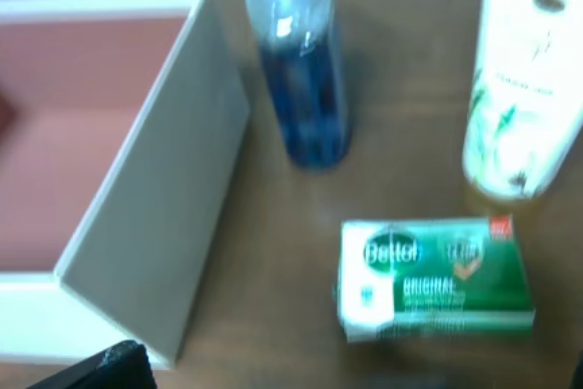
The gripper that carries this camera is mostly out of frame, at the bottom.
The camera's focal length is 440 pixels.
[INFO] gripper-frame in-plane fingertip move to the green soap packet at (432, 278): 3.4 centimeters right / 3.4 centimeters down
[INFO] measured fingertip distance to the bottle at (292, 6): 17.6 centimeters
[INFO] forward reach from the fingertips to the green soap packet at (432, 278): 9.8 centimeters
